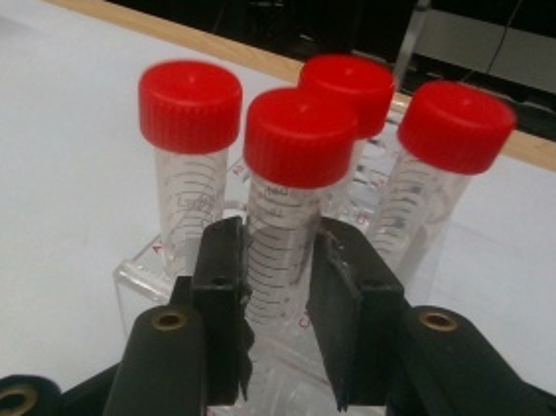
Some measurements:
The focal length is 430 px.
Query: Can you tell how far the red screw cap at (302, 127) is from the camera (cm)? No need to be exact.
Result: approx. 6 centimetres
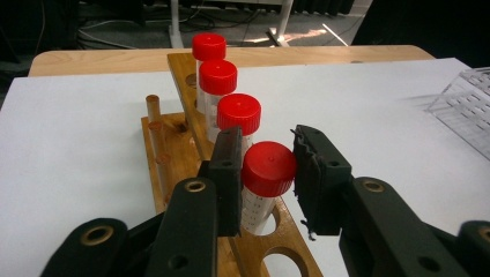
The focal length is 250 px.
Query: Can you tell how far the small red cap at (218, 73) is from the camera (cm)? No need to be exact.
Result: approx. 13 centimetres
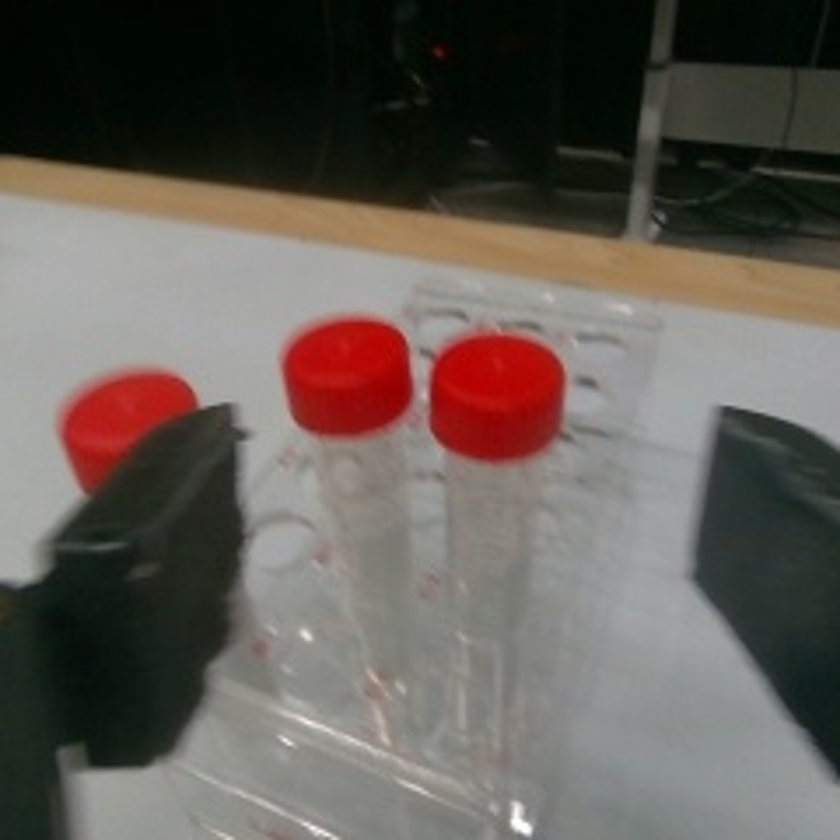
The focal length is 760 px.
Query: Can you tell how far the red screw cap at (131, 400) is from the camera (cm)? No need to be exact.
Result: approx. 11 centimetres
